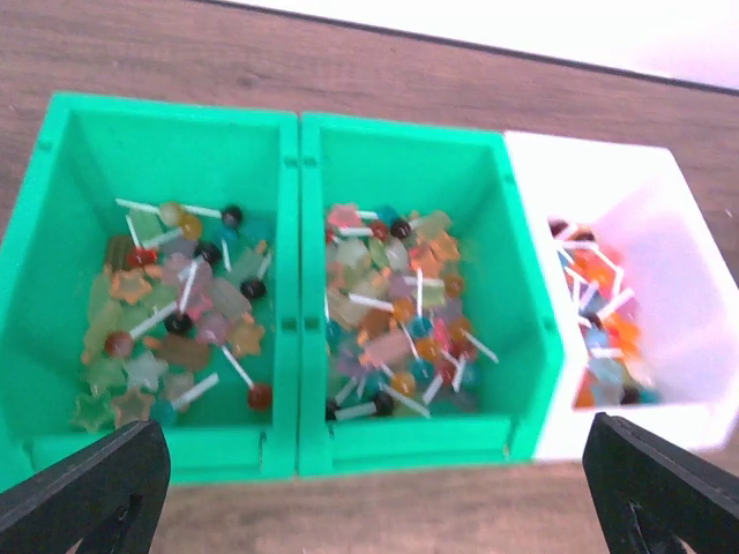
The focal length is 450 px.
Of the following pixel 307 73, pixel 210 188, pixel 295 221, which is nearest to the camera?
pixel 295 221

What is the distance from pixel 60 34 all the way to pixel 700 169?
0.562 metres

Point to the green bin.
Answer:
(298,115)

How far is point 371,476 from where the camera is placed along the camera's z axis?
0.243 m

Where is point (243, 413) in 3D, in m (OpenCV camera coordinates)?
(-0.069, 0.070, 0.239)

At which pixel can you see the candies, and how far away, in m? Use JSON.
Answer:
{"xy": [387, 312], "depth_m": 0.272}

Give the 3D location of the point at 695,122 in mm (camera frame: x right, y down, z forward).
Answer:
(328, -161, 456)

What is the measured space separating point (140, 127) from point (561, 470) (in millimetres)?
302

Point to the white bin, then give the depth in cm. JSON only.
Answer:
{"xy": [693, 254], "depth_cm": 26.8}

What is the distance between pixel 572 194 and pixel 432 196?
10.1 centimetres

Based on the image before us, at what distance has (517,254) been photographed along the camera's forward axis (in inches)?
9.21

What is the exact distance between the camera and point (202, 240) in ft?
0.895

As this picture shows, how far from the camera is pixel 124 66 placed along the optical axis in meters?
0.342

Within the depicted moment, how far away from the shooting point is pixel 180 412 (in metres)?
0.233

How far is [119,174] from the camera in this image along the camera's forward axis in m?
0.257

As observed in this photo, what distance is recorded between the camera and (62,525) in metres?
0.065

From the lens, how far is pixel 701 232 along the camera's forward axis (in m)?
0.267

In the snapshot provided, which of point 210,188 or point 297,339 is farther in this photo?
point 210,188

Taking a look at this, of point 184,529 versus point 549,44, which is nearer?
point 184,529

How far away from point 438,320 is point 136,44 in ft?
1.055
